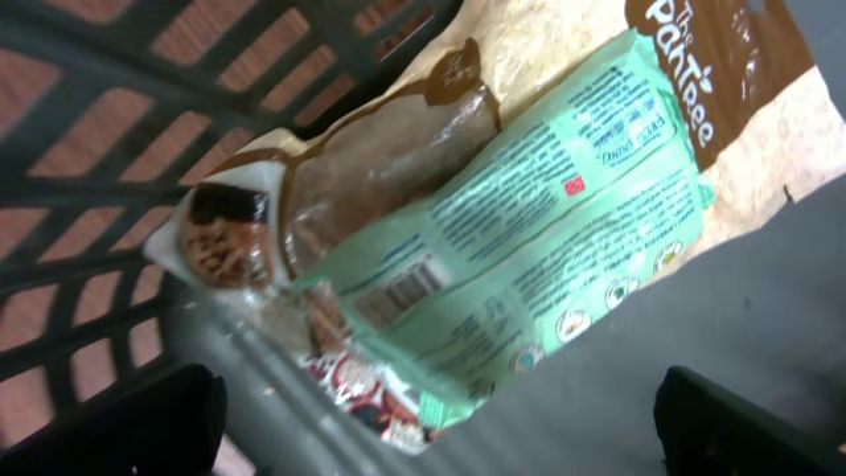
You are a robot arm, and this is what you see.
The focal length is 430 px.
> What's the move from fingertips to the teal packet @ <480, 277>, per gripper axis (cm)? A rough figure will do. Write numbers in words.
right by two centimetres, up by one centimetre and forward by four centimetres
